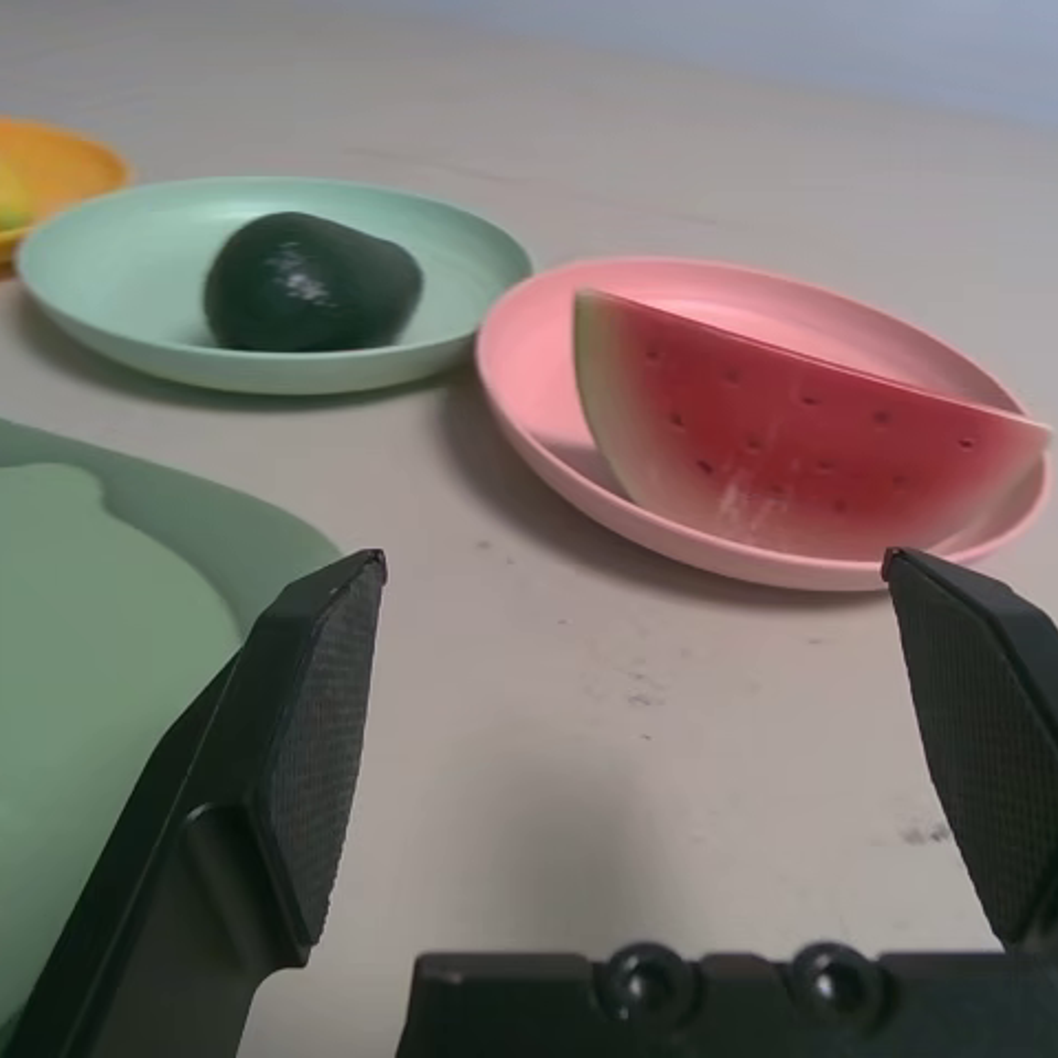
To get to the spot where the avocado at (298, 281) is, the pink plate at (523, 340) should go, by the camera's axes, 7.1 centimetres to the left, 1.1 centimetres up and 3.8 centimetres back.
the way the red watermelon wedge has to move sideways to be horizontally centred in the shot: left.
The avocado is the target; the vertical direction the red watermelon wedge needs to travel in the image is up.
